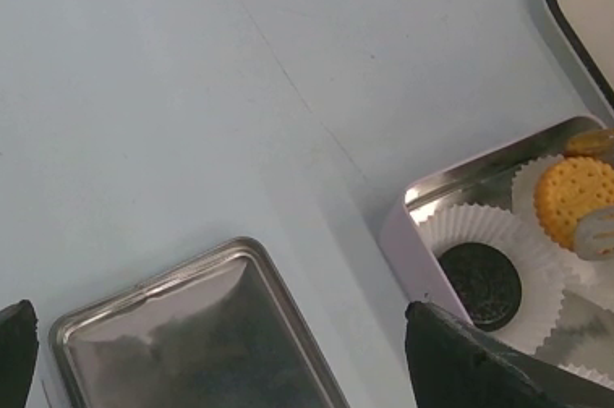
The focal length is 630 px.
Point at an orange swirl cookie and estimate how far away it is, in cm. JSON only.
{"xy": [579, 185], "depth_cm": 29.4}
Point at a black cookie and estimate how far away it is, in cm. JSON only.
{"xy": [481, 274], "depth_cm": 31.9}
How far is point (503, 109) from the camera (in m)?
0.369
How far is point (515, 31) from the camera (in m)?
0.388
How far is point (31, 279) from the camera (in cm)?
33.0
